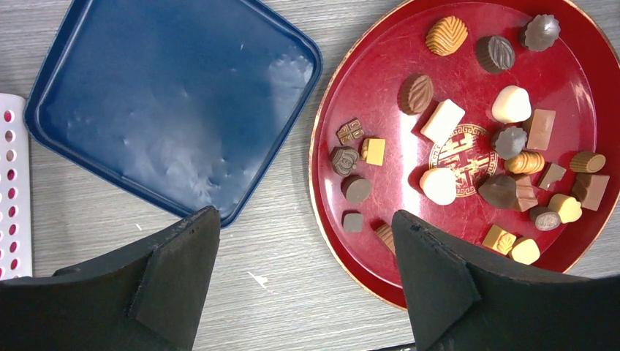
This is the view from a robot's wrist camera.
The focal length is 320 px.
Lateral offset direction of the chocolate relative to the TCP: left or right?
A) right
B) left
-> A)
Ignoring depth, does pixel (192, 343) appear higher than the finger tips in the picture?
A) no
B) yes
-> A)
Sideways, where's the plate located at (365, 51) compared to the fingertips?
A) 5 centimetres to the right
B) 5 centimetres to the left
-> A)
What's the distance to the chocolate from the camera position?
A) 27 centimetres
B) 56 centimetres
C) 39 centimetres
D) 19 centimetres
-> A)
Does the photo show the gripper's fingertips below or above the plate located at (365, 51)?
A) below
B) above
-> A)
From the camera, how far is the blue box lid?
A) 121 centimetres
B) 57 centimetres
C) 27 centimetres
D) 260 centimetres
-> C)
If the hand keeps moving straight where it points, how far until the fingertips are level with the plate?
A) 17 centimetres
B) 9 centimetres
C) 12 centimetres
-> A)
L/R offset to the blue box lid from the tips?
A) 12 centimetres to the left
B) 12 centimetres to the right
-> A)
